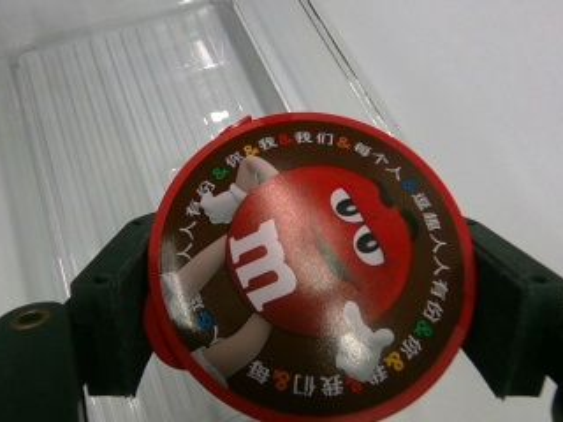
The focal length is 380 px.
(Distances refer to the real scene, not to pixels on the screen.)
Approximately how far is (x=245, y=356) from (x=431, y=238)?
40 millimetres

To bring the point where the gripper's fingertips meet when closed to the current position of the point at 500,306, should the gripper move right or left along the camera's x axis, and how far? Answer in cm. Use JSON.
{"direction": "right", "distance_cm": 3.5}

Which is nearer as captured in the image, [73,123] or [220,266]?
[220,266]

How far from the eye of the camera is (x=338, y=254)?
0.071 meters

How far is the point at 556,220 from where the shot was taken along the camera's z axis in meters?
0.219

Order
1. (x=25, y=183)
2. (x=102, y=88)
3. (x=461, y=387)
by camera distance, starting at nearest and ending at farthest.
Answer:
(x=461, y=387), (x=25, y=183), (x=102, y=88)

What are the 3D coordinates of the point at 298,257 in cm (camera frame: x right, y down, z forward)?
(0.3, 0.9, 7.1)

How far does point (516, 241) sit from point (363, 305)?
7.17 inches

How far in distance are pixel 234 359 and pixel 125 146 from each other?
18.4 cm

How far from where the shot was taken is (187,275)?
0.072 metres

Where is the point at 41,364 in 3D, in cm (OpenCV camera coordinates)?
(-3.4, 2.2, 5.2)

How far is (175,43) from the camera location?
251mm

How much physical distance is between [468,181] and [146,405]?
8.15 inches

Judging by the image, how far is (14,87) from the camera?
22.9cm

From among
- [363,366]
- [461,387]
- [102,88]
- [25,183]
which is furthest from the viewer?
[102,88]

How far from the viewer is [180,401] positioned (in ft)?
0.559

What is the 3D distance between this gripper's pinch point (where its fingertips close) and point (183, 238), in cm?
4.4

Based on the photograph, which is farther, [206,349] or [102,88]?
[102,88]

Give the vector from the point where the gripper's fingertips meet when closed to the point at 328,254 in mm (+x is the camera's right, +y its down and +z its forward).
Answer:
(4, -1, -42)

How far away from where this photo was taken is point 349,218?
0.230 feet

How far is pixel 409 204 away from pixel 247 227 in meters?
0.030

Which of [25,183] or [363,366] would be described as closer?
[363,366]

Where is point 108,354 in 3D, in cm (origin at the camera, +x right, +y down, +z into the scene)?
(-3.1, 2.5, 6.6)

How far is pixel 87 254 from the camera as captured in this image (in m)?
0.193

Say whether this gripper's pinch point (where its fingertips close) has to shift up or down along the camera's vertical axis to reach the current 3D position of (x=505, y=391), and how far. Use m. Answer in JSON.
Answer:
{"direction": "down", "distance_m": 0.025}

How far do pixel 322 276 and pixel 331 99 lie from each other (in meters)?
0.191

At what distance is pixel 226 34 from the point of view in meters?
0.257
